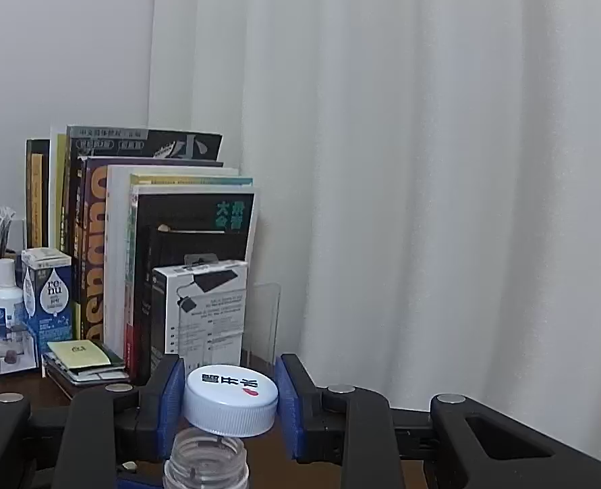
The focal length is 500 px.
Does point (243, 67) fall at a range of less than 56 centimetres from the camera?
no
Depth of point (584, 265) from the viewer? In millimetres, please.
Somewhere near 414 millimetres.
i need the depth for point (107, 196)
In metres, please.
0.554 metres or so.
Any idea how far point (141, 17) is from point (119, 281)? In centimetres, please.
Straight line: 55.8 centimetres.
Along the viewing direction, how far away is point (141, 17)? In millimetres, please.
Close to 851 millimetres.
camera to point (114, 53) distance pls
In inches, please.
Point (114, 53) sits about 32.6 inches away.
